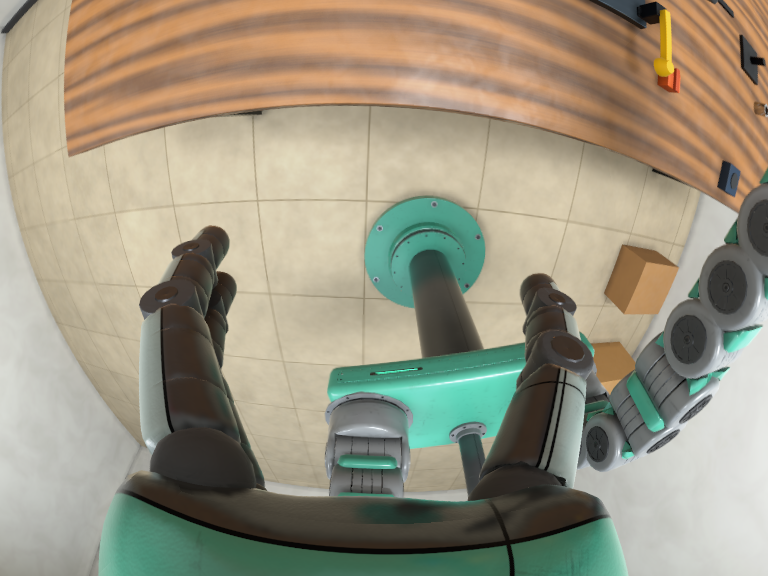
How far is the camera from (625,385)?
31.4 cm

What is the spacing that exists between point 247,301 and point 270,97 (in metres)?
1.34

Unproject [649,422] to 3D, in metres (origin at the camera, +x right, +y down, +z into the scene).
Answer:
(0.337, 0.171, 0.248)

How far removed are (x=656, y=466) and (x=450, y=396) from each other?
2.19 meters

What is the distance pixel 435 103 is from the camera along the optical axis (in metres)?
0.31

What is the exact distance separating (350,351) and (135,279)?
1.41m

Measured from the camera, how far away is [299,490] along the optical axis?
106.47 inches

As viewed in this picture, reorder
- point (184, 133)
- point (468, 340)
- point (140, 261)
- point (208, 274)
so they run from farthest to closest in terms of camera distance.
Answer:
point (140, 261) > point (184, 133) > point (468, 340) > point (208, 274)

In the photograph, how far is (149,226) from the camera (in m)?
1.23

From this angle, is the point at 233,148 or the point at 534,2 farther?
the point at 233,148

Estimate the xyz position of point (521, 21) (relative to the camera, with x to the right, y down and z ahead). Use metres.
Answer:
(0.171, -0.331, 0.240)

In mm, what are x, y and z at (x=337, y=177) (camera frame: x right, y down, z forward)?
(-189, -450, 1160)

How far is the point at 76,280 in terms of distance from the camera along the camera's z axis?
1392 millimetres

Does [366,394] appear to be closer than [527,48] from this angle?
No

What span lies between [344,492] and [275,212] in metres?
1.14

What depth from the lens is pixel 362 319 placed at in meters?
1.53

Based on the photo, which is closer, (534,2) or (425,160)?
(534,2)

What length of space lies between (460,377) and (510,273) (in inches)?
39.78

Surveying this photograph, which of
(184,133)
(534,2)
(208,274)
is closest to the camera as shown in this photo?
(208,274)

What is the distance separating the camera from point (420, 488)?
2.74m

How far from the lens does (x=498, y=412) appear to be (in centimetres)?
58.8

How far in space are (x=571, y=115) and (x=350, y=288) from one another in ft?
4.02

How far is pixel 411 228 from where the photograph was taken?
119.2cm
